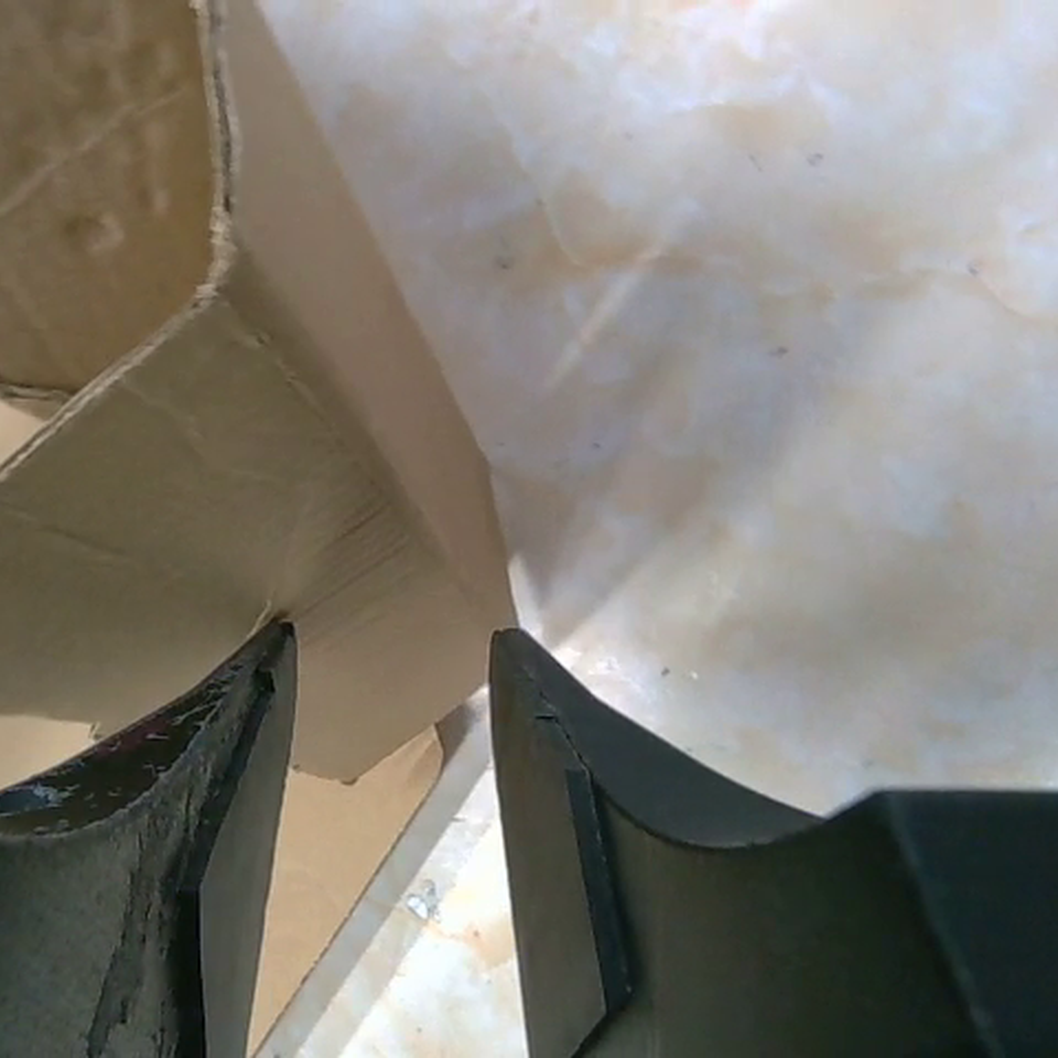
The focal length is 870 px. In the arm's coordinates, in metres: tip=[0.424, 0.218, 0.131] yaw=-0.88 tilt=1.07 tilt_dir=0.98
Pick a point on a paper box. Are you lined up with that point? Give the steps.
Paper box: pixel (241, 342)
Going straight down, the gripper lands at: (566, 650)
Gap right in the image ≈ 0.009 m (measured in the arm's xy plane; from this camera angle, the point appears left of the landing spot)
Gap up in the image ≈ 0.036 m
Image right, in the arm's axes = (cos(yaw), sin(yaw)) = (cos(-0.88), sin(-0.88)) = (0.637, -0.771)
Image up, in the arm's axes = (-sin(yaw), cos(yaw)) = (0.771, 0.637)
Move = gap right · image right + gap up · image up = 0.009 · (0.637, -0.771) + 0.036 · (0.771, 0.637) = (0.033, 0.016) m
Target = tip + move = (0.424, 0.218) + (0.033, 0.016) = (0.457, 0.234) m
Distance to move = √(0.033² + 0.016²) = 0.037 m
Lined up (within 0.02 m)? 0.037 ≥ 0.02, so no
